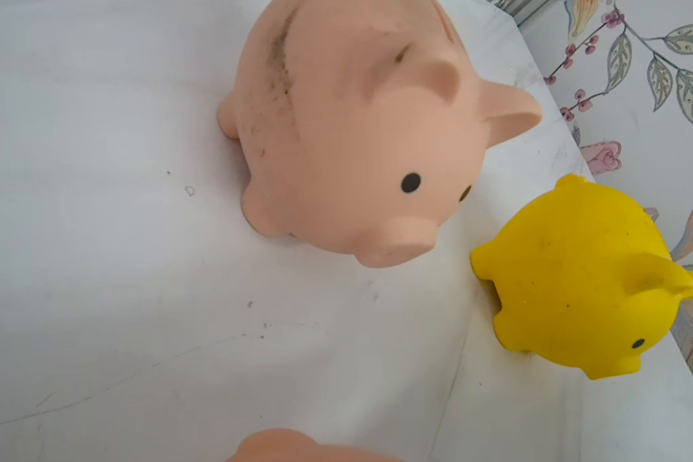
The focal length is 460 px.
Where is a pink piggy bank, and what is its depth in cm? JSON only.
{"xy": [362, 112], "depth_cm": 15.2}
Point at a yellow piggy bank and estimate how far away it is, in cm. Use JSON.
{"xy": [589, 280], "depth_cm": 25.9}
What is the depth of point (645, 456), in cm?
39.4
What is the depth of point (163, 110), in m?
0.200
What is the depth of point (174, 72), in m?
0.213
